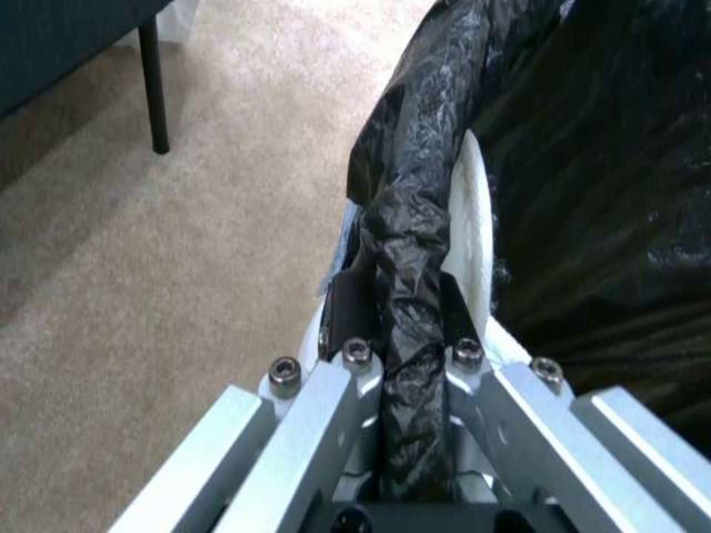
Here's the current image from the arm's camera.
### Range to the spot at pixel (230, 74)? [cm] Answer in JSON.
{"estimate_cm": 75.0}

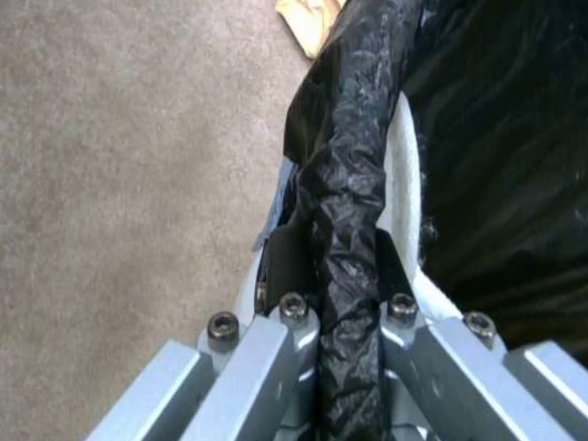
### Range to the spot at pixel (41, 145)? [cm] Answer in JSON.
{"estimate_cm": 41.6}

